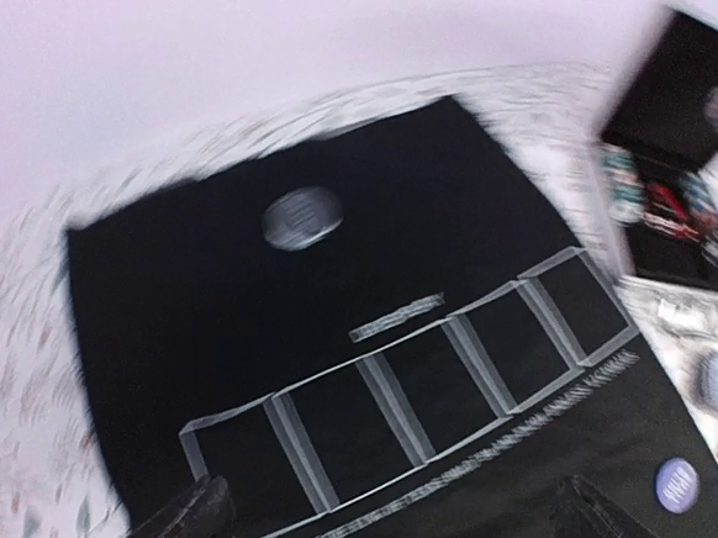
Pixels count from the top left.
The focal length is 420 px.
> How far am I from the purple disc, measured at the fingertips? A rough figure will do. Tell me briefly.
roughly 334 mm
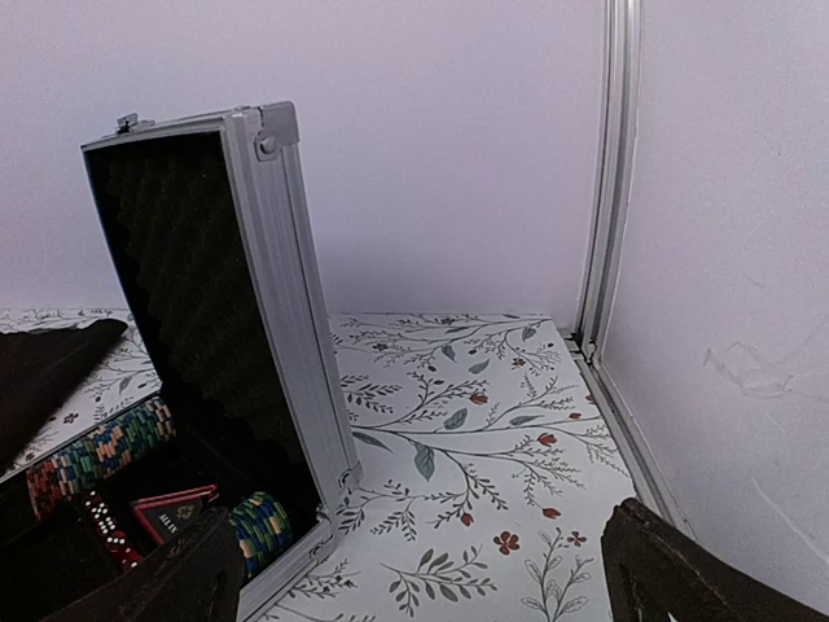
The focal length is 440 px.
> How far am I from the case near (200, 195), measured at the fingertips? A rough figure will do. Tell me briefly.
roughly 158 mm
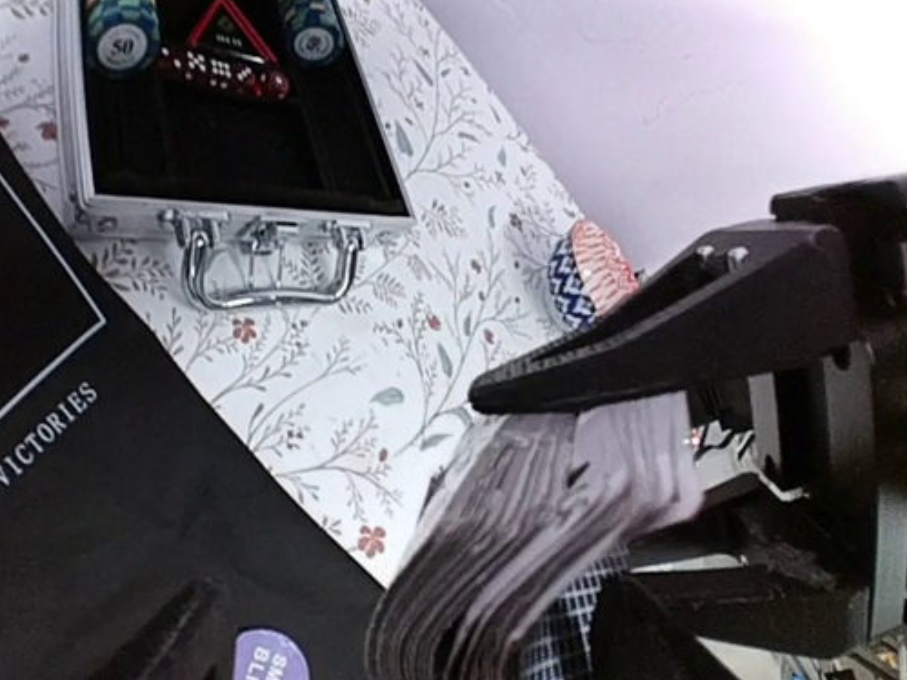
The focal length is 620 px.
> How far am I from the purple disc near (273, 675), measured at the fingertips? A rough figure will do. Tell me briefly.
roughly 173 mm
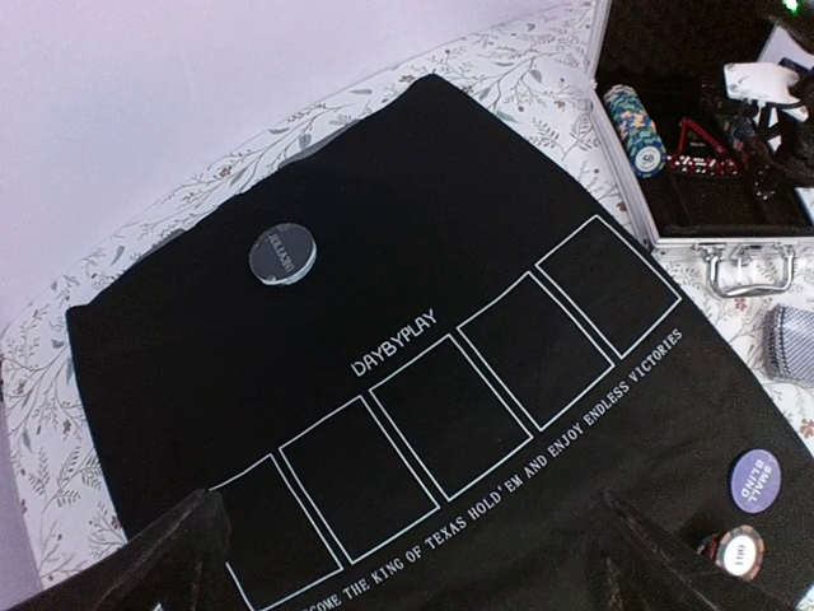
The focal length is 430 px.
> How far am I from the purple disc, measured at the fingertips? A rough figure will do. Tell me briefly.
roughly 294 mm
